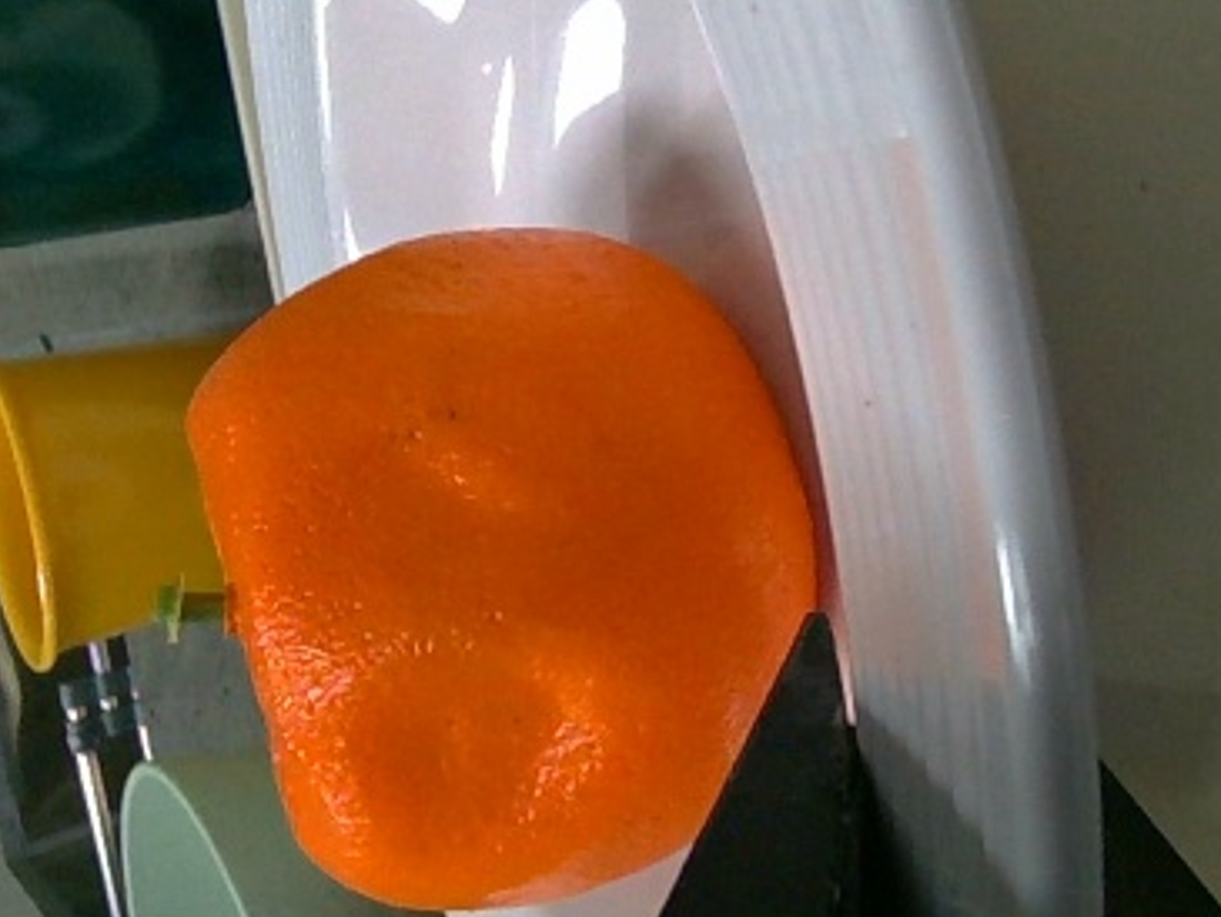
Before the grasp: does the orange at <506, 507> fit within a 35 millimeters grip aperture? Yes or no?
no

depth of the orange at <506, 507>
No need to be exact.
0.12 meters

